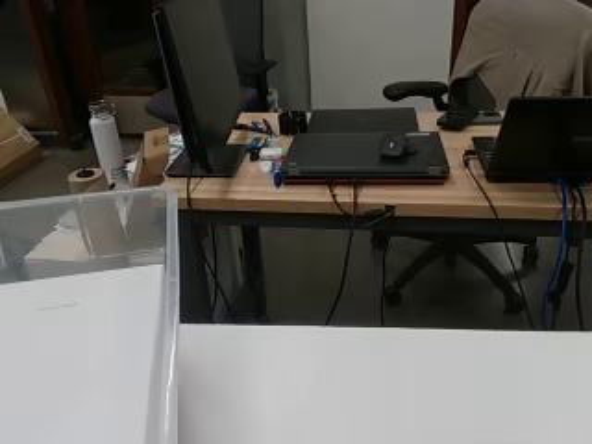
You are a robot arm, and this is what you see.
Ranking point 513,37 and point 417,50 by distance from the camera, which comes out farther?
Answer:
That would be point 417,50.
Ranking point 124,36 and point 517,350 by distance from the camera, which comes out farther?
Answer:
That would be point 124,36.
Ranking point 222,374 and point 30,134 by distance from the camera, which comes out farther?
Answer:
That would be point 30,134.
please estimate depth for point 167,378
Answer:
Point 167,378 sits about 0.38 m away.
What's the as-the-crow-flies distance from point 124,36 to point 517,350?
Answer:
Just about 3.29 m.
